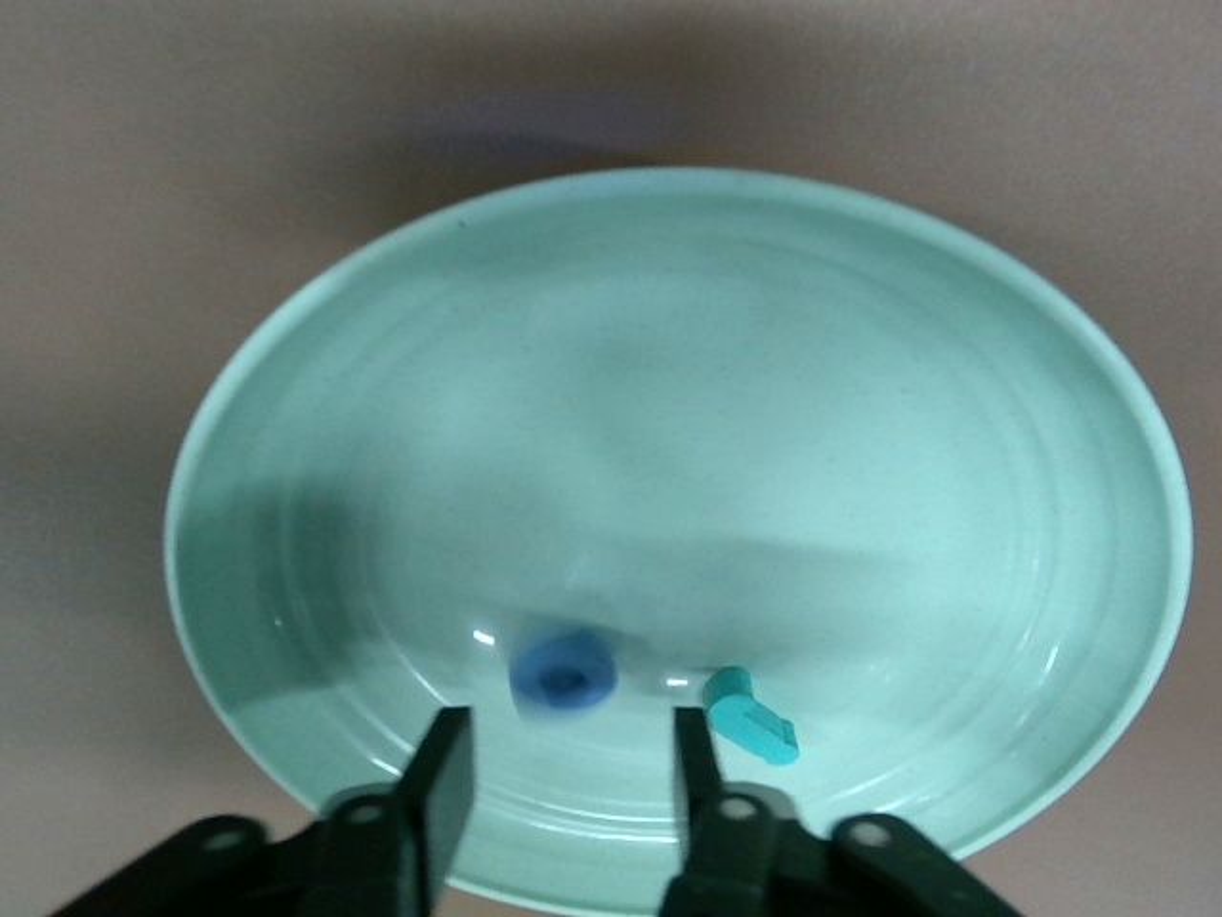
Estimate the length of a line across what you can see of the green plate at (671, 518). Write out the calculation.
True size ≈ 18.4 cm
Opposite edges: (176, 624), (1171, 444)
Apparent size = √((1171 − 176)² + (624 − 444)²) = 1011 px
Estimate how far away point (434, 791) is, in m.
0.130
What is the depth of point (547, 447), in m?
0.148
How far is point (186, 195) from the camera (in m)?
0.129
